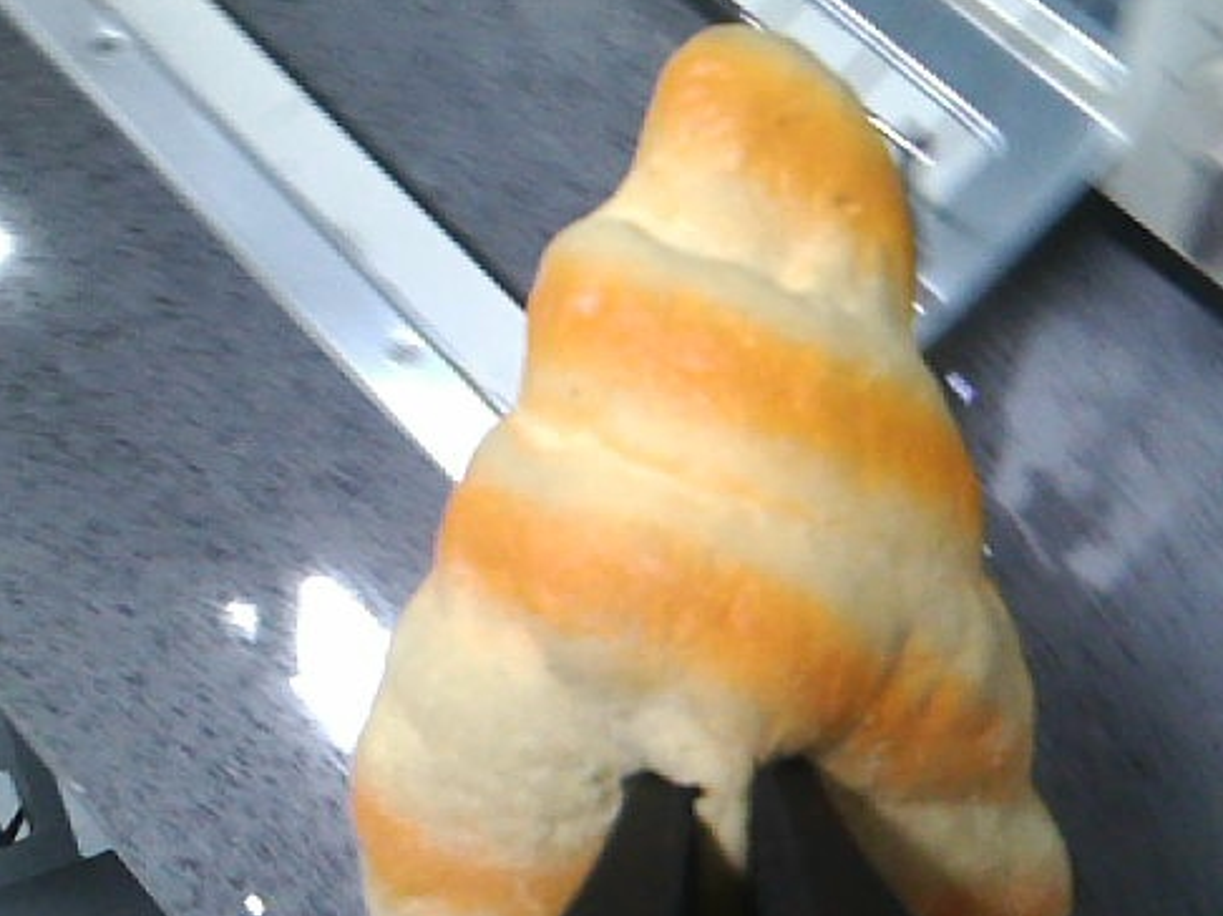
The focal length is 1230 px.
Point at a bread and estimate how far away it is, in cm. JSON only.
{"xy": [705, 572], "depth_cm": 11.2}
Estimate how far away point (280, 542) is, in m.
0.31
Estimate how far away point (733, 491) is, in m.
0.12
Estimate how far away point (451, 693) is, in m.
0.11
